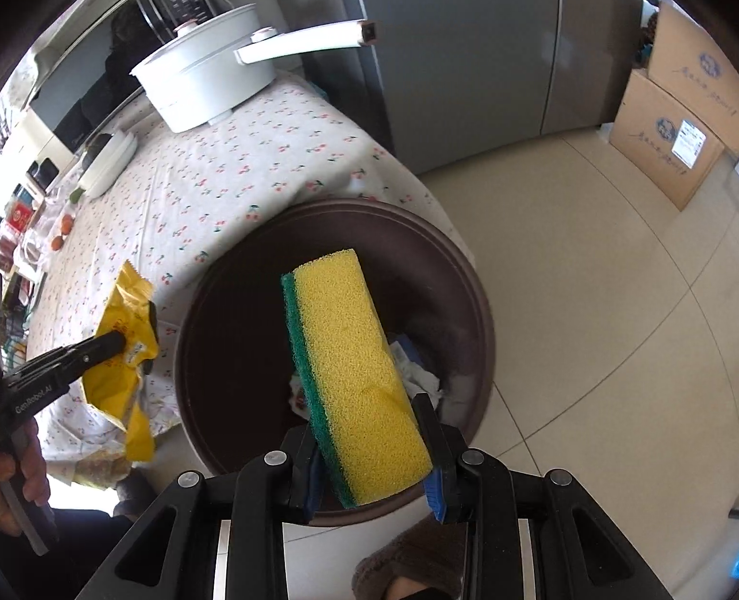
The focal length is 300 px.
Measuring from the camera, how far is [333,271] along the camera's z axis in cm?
10.9

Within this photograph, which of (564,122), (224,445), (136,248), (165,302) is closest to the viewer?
(224,445)

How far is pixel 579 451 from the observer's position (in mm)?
346

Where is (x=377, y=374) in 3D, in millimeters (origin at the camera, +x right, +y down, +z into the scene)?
(2, 22, 86)

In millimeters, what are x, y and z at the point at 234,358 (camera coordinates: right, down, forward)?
(-142, 59, 283)

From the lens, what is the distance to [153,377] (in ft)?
0.91

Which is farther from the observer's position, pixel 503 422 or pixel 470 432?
pixel 503 422

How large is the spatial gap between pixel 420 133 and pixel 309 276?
0.49m

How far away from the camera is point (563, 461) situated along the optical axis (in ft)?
1.14

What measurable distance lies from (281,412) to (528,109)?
2.473 feet

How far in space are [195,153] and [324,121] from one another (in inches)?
7.94

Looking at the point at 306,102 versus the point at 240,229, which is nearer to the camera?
the point at 240,229

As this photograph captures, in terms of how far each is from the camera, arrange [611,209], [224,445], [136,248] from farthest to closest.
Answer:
[611,209] → [136,248] → [224,445]

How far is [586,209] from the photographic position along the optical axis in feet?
1.69

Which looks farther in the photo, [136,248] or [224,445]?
[136,248]

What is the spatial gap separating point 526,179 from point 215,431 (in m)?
0.72

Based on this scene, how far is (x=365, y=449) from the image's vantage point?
7.5cm

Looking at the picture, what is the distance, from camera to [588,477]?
0.32 meters

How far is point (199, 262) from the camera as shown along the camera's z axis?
0.22 m

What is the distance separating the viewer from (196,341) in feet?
0.78

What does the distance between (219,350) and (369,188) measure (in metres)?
0.21

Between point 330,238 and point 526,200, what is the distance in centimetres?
48.5

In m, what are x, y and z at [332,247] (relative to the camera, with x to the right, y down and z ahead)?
(-0.036, -0.053, 0.289)
